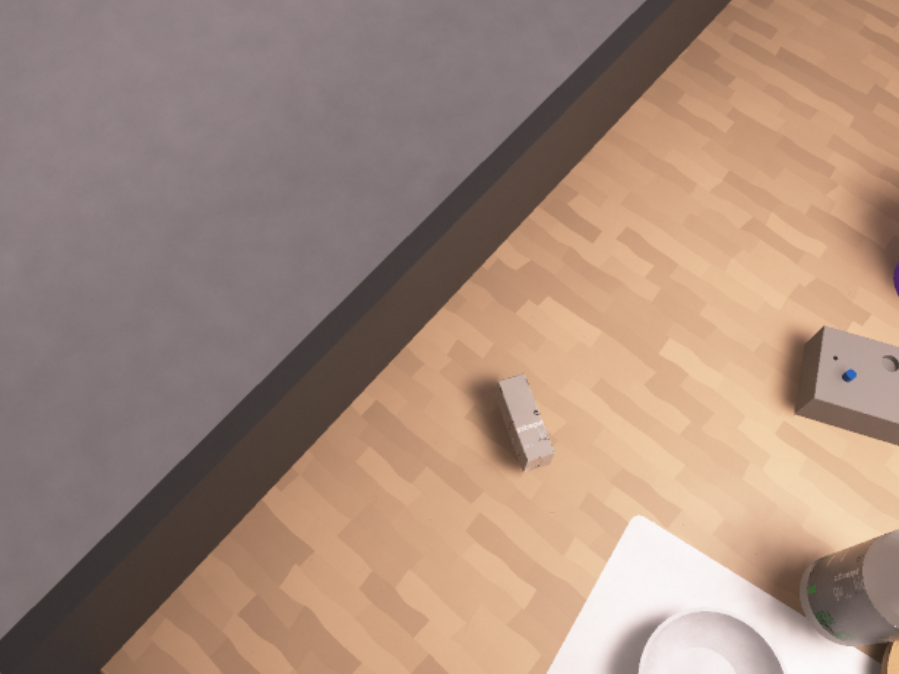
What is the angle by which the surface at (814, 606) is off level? 90°
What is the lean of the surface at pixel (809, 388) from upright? 1°
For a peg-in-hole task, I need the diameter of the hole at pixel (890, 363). 15 mm
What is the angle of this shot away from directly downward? 24°
